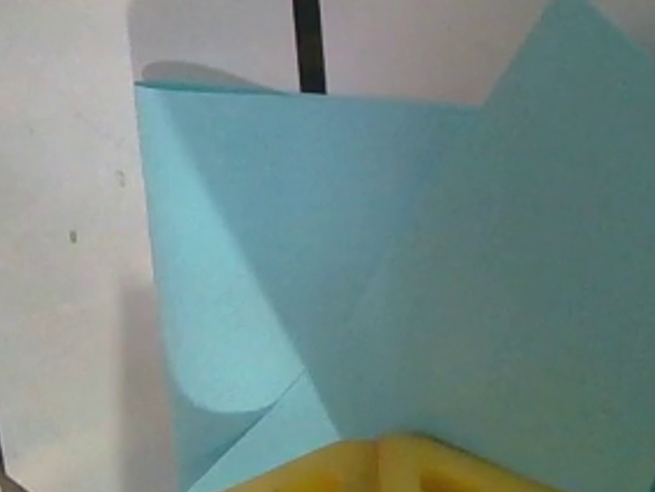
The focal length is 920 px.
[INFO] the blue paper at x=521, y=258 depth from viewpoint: 3.1 inches
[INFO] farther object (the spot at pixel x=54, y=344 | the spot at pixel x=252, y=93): the spot at pixel x=54, y=344
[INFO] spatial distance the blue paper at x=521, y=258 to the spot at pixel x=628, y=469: 0.8 inches
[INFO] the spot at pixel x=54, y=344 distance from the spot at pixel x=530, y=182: 4.0 inches
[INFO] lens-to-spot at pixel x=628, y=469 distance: 3.0 inches
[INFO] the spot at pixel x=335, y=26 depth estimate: 3.4 inches
